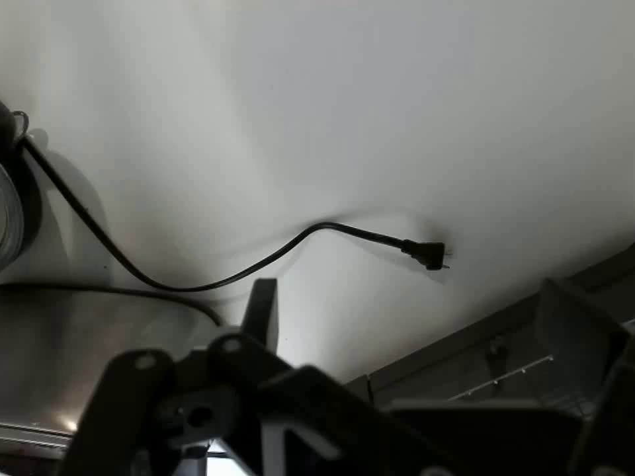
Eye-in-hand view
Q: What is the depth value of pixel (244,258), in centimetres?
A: About 44.9 cm.
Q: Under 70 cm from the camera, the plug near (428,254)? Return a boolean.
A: True
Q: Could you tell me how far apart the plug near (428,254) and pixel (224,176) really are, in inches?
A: About 7.4 in.
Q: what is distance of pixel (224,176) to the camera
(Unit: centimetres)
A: About 41.9 cm.
